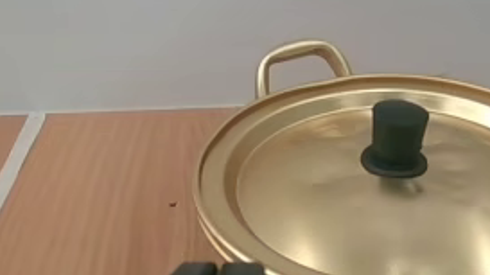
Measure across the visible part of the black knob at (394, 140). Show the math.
True span ≈ 3.2 cm
Endpoints: (393, 179), (396, 100)
Span in pixels = √((396 − 393)² + (179 − 100)²) = 79 px
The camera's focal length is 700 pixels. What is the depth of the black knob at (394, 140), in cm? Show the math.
Distance = focal length × true span ÷ span in pixels = 700 × 3.2 ÷ 79 = 28.4 cm
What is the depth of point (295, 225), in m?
0.266
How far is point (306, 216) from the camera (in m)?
0.269
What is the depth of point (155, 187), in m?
0.414
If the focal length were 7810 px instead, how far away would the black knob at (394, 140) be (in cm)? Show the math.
Distance = focal length × true span ÷ span in pixels = 7810 × 3.2 ÷ 79 = 316.4 cm
